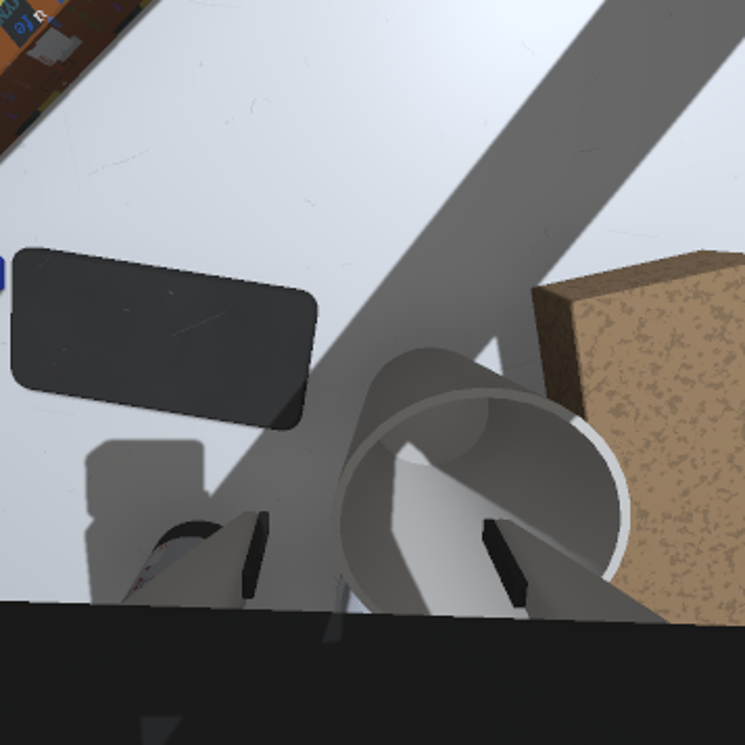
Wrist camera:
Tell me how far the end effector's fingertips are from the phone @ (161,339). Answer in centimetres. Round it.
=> Approx. 16cm
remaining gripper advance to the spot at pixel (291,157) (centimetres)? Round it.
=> Approx. 14cm
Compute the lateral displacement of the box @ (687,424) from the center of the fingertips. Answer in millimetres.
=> Right: 133mm
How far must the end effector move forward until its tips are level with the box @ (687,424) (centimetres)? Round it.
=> Approx. 9cm
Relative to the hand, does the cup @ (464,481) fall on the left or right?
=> Right
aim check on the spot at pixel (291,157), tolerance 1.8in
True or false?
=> False
